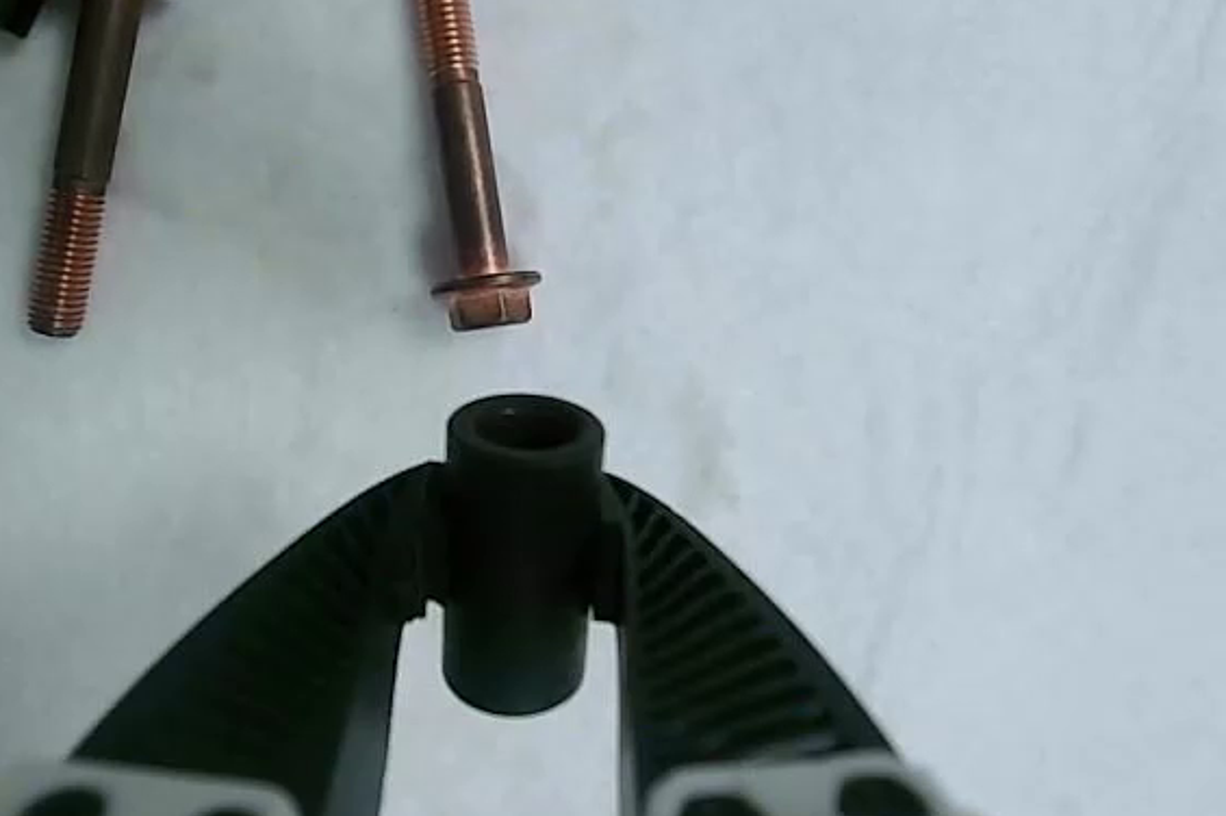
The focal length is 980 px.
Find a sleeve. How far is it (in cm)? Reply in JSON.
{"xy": [521, 600], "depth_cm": 12.9}
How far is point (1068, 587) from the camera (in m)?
0.206
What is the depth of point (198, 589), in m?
0.191
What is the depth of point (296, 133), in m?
0.187
